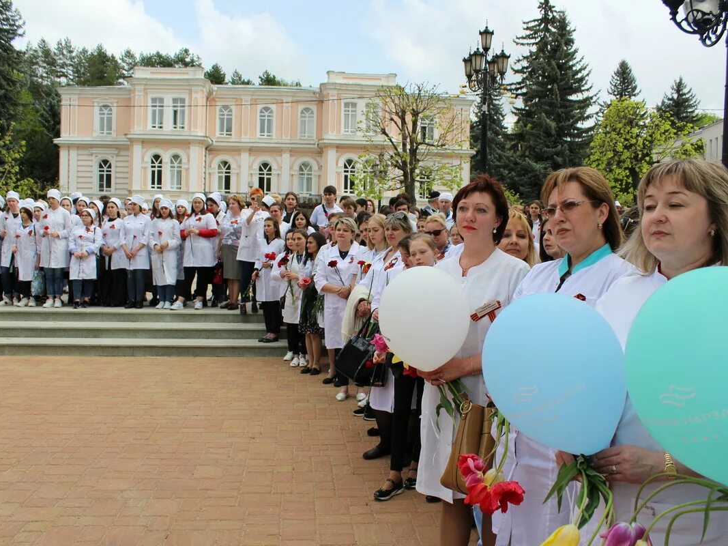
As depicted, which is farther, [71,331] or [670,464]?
[71,331]

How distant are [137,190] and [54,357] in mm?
47093

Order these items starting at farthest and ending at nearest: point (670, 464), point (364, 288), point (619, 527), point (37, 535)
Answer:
point (364, 288), point (37, 535), point (670, 464), point (619, 527)

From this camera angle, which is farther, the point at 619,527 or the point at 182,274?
the point at 182,274

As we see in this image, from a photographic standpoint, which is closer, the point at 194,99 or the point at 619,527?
the point at 619,527

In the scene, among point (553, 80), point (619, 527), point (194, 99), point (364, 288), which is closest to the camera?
point (619, 527)

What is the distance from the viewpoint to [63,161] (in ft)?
186

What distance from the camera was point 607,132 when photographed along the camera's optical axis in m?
31.0

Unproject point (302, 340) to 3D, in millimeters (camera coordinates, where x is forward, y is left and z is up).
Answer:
(10380, 1035, -1142)

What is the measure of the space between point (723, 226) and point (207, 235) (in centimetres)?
1107

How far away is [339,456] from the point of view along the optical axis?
5.98 metres

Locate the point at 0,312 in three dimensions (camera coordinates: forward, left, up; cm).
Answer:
(1200, 714, -78)

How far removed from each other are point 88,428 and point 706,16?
336 inches

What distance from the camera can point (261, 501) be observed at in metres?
4.86

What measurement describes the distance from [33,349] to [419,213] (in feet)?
25.5

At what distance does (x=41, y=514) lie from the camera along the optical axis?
4.49 m

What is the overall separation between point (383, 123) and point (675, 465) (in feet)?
140

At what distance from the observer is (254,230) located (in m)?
11.7

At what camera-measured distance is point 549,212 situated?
10.2 feet

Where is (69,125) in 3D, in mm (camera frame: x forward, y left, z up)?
(56944, 27408, 13732)

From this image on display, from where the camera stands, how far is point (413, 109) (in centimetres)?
3043

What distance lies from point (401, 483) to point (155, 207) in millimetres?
9423

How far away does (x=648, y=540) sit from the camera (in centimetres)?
180
